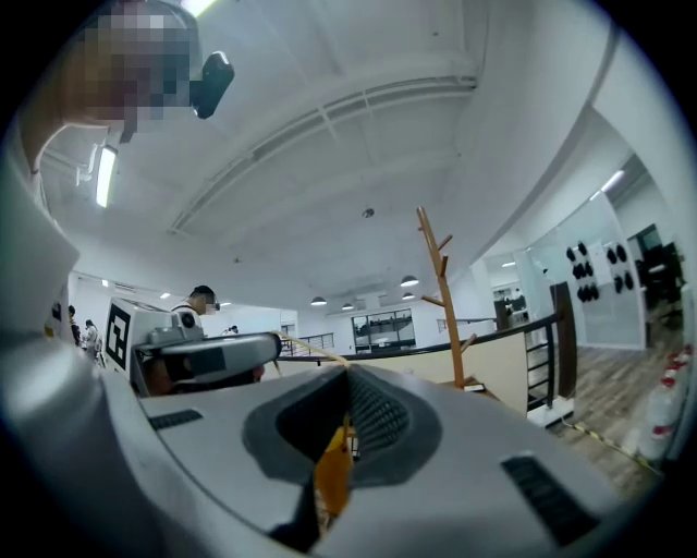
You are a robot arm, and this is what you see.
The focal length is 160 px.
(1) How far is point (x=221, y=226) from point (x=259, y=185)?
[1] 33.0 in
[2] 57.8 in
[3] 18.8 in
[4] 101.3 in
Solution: 2
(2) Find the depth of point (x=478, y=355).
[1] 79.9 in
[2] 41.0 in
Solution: 2
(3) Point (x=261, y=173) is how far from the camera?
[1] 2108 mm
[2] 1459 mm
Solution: 1
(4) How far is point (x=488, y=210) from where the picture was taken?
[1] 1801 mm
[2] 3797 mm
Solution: 1
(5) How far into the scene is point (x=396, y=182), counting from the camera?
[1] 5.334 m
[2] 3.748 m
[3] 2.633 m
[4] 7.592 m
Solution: 3
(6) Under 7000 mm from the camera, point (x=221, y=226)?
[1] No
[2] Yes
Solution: 2
